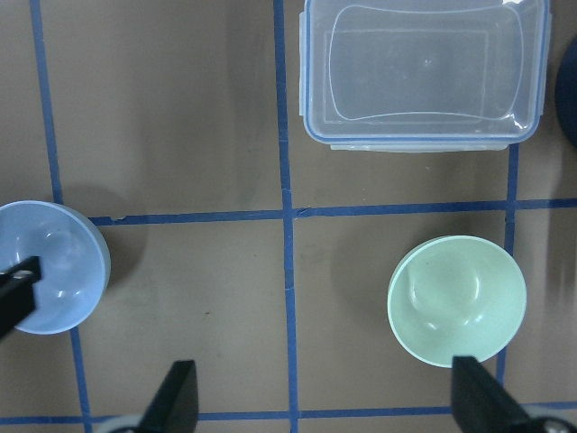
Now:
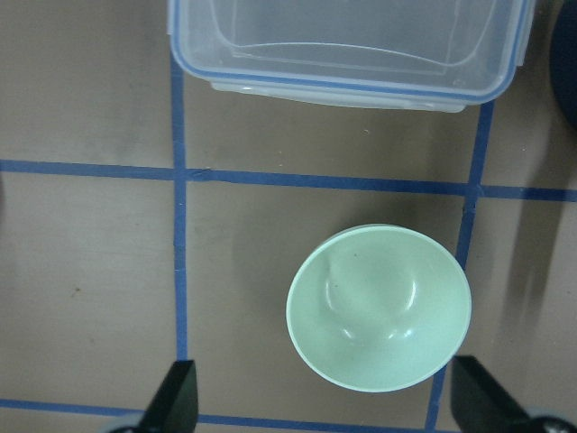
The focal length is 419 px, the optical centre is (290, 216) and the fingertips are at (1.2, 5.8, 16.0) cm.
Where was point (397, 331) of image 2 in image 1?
[468, 319]
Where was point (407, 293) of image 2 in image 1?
[472, 288]
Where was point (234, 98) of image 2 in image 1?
[327, 154]
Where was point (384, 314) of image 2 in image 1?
[456, 307]
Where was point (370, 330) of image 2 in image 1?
[446, 321]
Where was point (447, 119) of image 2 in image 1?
[486, 154]
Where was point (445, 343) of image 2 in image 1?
[508, 324]
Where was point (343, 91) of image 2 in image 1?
[422, 142]
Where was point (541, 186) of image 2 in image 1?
[562, 197]
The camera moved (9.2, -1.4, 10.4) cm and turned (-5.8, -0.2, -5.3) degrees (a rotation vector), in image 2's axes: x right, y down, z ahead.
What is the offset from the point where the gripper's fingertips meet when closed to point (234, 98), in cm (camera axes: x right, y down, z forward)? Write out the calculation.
Same point in image 1: (327, 154)
Lens distortion: small
Without the rotation = (327, 154) rotated by (5.8, 0.2, 5.3) degrees = (337, 114)
Disparity in x = 337 - 234 = 103 px
Pixels from centre = 337 - 290 = 47 px
Depth = (focal length · move right - pixels from centre · move ahead) / disparity = (419 · 9.2 - 47 · 10.4) / 103 = (3854.8 - 488.8) / 103 = 3366 / 103 = 32.7 cm
Right of the camera = (x - centre x) · depth / focal length = (234 - 290) · 32.7 / 419 = -4.4 cm
Down from the camera = (y - centre y) · depth / focal length = (98 - 216) · 32.7 / 419 = -9.2 cm
Offset = (right, down, depth) - fingertips = (-4.4, -9.2, 32.7) - (1.2, 5.8, 16.0) = (-5.6, -15.0, 16.7) cm
Is that point where the fingertips would close? no
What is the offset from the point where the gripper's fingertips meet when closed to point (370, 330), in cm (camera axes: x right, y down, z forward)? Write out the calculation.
Same point in image 1: (446, 321)
Lens distortion: small
Without the rotation = (446, 321) rotated by (5.8, 0.2, 5.3) degrees = (436, 291)
Disparity in x = 436 - 370 = 66 px
Pixels from centre = 436 - 290 = 146 px
Depth = (focal length · move right - pixels from centre · move ahead) / disparity = (419 · 9.2 - 146 · 10.4) / 66 = (3854.8 - 1518.4) / 66 = 2336.4 / 66 = 35.4 cm
Right of the camera = (x - centre x) · depth / focal length = (370 - 290) · 35.4 / 419 = 6.8 cm
Down from the camera = (y - centre y) · depth / focal length = (330 - 216) · 35.4 / 419 = 9.6 cm
Offset = (right, down, depth) - fingertips = (6.8, 9.6, 35.4) - (1.2, 5.8, 16.0) = (5.6, 3.8, 19.4) cm
Is that point where the fingertips would close? no
